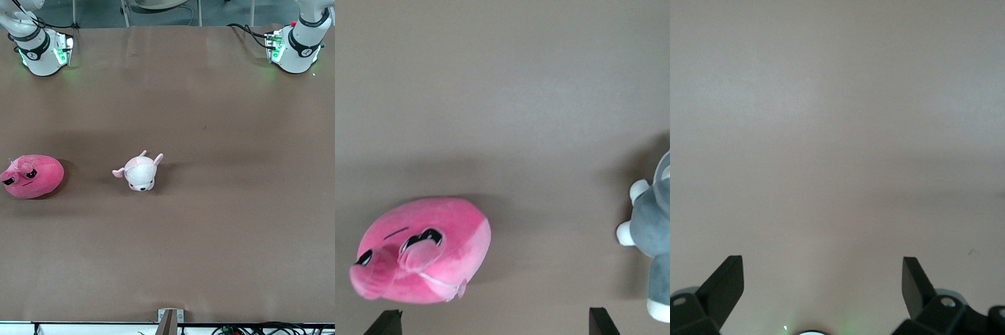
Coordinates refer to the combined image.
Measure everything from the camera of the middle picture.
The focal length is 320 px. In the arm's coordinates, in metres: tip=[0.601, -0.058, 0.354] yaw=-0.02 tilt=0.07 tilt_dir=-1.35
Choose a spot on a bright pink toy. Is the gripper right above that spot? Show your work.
Bright pink toy: pixel (420, 262)
Where the gripper would land: (504, 194)
Gap right in the picture ~ -0.085 m
Gap up in the picture ~ -0.039 m
Picture right, in the arm's axes = (cos(yaw), sin(yaw)) = (cos(-0.02), sin(-0.02)) = (1.000, -0.020)
Picture up, in the arm's axes = (-sin(yaw), cos(yaw)) = (0.020, 1.000)
Move = gap right * picture right + gap up * picture up = -0.085 * (1.000, -0.020) + (-0.039) * (0.020, 1.000) = (-0.086, -0.037) m
New position = tip + move = (0.601, -0.058) + (-0.086, -0.037) = (0.515, -0.095) m
Length of the move = sqrt((-0.086)**2 + (-0.037)**2) = 0.094 m
Lined up (within 0.02 m)? 0.094 >= 0.02, so no
